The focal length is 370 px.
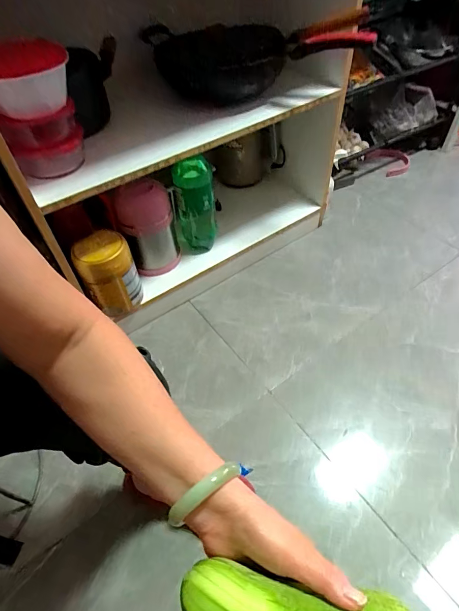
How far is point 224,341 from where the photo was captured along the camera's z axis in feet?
3.242

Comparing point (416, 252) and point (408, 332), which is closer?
point (408, 332)

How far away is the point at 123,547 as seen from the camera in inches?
27.19

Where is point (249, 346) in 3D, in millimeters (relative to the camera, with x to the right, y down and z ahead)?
(52, 108, 967)

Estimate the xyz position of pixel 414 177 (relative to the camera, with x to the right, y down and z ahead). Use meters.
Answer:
(0.761, -0.527, 1.504)

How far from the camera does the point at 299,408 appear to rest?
846mm

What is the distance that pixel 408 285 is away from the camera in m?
1.073

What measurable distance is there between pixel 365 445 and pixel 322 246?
0.616 metres

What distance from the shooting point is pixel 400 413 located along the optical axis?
0.834 m

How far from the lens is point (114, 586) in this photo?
0.656m

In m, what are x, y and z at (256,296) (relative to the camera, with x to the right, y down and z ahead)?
(0.081, -0.027, 1.094)

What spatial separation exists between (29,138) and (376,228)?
99.6 cm

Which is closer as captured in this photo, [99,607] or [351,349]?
[99,607]

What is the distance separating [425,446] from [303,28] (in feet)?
3.152

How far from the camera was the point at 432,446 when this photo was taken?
2.581ft

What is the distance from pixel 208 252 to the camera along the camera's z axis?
109.8 centimetres

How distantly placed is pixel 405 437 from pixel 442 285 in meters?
0.487

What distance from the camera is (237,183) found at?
1.316 m

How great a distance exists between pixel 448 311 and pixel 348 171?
2.280 ft

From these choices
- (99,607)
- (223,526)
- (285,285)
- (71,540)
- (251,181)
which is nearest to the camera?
(223,526)

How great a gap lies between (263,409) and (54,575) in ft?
1.686

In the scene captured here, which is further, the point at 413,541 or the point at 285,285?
the point at 285,285

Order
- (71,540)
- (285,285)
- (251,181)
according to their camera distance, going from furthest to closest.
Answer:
(251,181), (285,285), (71,540)
